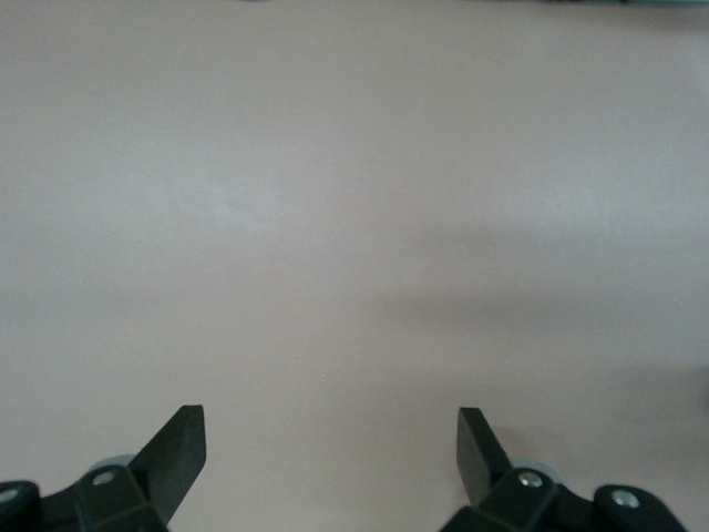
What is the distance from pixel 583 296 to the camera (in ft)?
1.79

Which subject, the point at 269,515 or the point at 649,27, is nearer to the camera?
the point at 649,27

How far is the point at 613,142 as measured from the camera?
523 mm

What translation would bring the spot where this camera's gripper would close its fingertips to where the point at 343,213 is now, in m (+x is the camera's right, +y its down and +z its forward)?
(-0.007, -0.134, 0.371)

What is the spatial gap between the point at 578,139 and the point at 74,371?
0.71 meters

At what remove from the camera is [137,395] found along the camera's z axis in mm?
564

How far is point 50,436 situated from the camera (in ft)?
1.87

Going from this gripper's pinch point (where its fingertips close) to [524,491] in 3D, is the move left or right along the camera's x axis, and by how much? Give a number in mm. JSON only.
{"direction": "right", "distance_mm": 50}

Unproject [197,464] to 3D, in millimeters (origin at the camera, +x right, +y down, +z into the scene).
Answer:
(-55, 67, 147)

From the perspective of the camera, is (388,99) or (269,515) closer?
(388,99)

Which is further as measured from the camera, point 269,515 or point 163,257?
point 269,515

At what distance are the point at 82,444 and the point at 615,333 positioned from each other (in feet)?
2.36

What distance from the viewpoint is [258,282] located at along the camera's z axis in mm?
546

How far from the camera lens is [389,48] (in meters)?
0.51

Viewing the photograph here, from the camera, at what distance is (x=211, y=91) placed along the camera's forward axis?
0.52 metres

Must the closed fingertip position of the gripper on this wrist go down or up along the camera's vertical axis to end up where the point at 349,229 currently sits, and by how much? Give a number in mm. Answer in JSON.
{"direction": "up", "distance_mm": 113}

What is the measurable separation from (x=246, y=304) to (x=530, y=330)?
36.5 cm

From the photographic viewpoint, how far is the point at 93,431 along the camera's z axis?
1.871 ft

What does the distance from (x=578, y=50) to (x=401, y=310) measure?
38.1 centimetres

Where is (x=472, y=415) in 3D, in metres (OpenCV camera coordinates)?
(0.038, 0.048, 0.141)

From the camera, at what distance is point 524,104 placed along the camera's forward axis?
1.703 feet

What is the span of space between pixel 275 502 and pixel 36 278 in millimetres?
430

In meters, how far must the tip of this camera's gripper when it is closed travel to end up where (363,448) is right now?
0.44

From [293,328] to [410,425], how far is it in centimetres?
20.1

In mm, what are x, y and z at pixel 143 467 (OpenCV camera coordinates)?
(-58, 53, 116)
